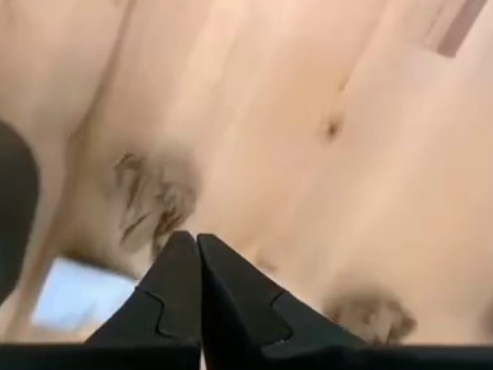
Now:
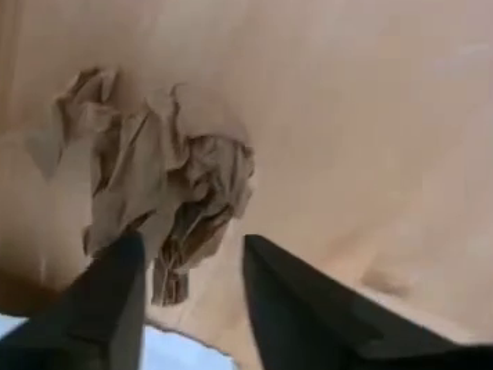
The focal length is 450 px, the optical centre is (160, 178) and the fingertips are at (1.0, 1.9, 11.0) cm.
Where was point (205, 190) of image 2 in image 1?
[172, 206]
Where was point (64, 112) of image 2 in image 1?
[117, 172]
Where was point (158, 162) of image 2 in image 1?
[152, 192]
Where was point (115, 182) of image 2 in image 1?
[134, 203]
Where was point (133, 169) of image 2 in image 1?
[142, 198]
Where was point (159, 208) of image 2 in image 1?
[151, 213]
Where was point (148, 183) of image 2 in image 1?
[147, 202]
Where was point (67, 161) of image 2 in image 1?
[116, 194]
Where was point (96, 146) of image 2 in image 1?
[129, 186]
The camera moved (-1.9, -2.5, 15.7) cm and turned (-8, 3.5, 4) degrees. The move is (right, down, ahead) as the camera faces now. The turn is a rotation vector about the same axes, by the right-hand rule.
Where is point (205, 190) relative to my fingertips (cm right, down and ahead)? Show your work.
Same point in image 1: (172, 206)
Lens distortion: small
Corrected for the turn = (172, 206) rotated by (8, -3.5, -4) degrees = (144, 143)
Disparity in x = 144 - 205 = -61 px
Pixels from centre = 144 - 160 = -16 px
Depth = (focal length * move right - pixels from centre * move ahead) / disparity = (450 * (-1.9) - (-16) * 15.7) / (-61) = (-855 - (-251.2)) / (-61) = -603.8 / (-61) = 9.9 cm
Right of the camera = (x - centre x) * depth / focal length = (205 - 160) * 9.9 / 450 = 1.0 cm
Down from the camera = (y - centre y) * depth / focal length = (190 - 178) * 9.9 / 450 = 0.3 cm
From the fingertips = (right, down, depth) - fingertips = (1.0, 0.3, 9.9) - (1.0, 1.9, 11.0) = (0.0, -1.6, -1.1) cm
If I closed now, would that point be between the fingertips? no
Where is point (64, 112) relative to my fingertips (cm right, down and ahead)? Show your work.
Same point in image 1: (117, 172)
Lens distortion: small, but the shift is too small to rely on once the turn is undone
Depth ~ 11.8 cm
Right of the camera = (x - centre x) * depth / focal length = (64 - 160) * 11.8 / 450 = -2.5 cm
Down from the camera = (y - centre y) * depth / focal length = (112 - 178) * 11.8 / 450 = -1.7 cm
From the fingertips = (right, down, depth) - fingertips = (-2.5, -1.7, 11.8) - (1.0, 1.9, 11.0) = (-3.5, -3.6, 0.8) cm
If I closed now, would that point be between the fingertips? no
